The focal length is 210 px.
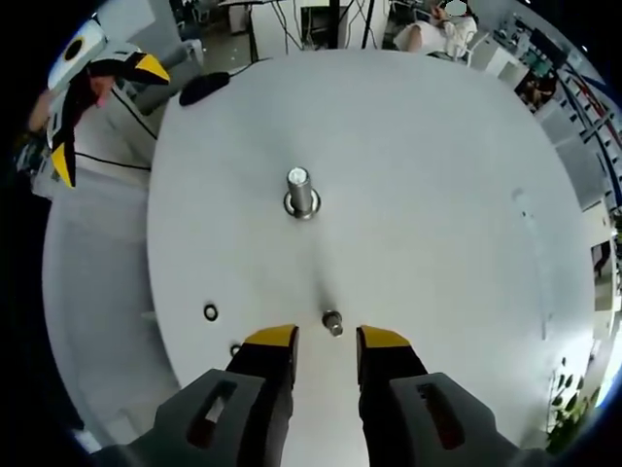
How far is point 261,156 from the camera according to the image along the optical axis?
0.240 meters

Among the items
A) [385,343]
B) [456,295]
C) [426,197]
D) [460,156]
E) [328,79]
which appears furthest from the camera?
[328,79]

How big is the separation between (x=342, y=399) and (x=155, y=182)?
0.383 meters

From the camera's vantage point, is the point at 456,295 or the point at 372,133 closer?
the point at 456,295

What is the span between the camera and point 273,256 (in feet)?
0.684

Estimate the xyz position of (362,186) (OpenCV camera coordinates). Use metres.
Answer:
(0.052, -0.060, 0.229)

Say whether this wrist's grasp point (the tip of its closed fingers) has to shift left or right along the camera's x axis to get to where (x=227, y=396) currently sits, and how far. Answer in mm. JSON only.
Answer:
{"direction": "left", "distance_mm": 35}

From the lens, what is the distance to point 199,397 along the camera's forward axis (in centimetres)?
4.2

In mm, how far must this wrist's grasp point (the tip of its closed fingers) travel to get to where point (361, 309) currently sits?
80

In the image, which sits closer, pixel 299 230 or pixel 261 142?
pixel 299 230

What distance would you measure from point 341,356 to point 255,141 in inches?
10.95

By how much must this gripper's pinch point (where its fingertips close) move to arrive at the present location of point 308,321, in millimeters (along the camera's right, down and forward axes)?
(-13, 20, 67)

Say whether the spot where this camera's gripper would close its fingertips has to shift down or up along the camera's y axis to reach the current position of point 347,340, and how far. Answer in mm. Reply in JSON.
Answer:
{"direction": "down", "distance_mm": 40}

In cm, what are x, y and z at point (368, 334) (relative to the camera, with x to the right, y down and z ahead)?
(2.5, 4.8, 9.3)

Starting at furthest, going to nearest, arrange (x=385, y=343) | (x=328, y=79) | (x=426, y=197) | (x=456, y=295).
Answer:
1. (x=328, y=79)
2. (x=426, y=197)
3. (x=456, y=295)
4. (x=385, y=343)

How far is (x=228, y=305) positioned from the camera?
195 mm

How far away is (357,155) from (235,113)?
20.3 centimetres

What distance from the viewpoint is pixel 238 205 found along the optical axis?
22.3 cm

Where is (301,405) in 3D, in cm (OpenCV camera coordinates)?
(-1.7, 17.8, 16.7)

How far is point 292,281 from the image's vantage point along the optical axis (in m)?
0.202

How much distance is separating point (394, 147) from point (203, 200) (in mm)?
256

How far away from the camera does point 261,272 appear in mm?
204

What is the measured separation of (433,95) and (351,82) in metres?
0.170

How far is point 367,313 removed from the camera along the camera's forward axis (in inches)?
7.63

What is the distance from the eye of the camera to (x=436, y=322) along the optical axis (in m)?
0.189

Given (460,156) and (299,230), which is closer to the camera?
(299,230)

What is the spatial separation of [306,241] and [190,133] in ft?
0.865
